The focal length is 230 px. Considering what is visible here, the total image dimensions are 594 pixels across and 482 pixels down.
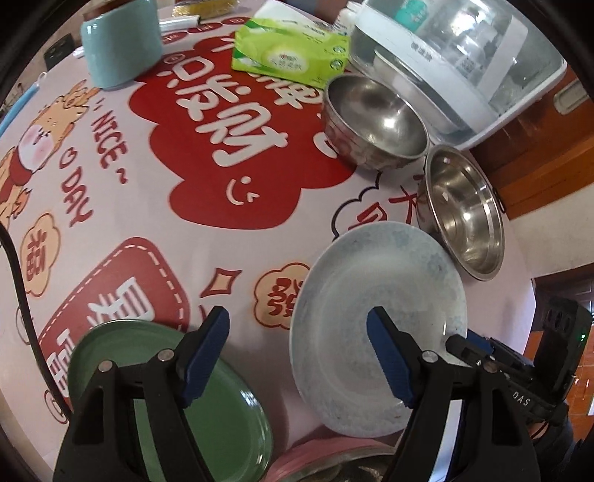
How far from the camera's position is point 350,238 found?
163 millimetres

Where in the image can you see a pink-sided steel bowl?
(334, 464)

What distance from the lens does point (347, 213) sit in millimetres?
199

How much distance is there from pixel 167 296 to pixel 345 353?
143 millimetres

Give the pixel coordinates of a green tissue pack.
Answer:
(290, 51)

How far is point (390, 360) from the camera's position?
0.268 ft

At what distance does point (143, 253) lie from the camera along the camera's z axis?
15.0 cm

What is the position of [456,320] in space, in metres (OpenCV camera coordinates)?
(0.159, 0.068, 0.177)

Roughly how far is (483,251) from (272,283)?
24.5 centimetres

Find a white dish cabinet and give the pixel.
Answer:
[456, 56]

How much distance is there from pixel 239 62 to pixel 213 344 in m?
0.288

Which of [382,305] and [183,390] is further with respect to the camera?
[382,305]

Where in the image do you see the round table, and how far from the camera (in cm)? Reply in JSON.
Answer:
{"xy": [147, 207], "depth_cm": 15.8}

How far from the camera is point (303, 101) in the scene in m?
0.221

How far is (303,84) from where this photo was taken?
22.9 centimetres

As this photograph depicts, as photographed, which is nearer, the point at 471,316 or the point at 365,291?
the point at 365,291

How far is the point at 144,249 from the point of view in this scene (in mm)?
151

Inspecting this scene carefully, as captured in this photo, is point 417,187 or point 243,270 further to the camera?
point 417,187

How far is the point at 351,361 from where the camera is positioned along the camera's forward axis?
0.163 m

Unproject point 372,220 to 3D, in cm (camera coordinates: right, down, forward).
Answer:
(7.2, -2.9, 20.5)

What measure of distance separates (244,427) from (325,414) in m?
0.063

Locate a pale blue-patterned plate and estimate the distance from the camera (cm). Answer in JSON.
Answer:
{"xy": [346, 315], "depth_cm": 16.9}

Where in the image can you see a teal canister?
(119,48)
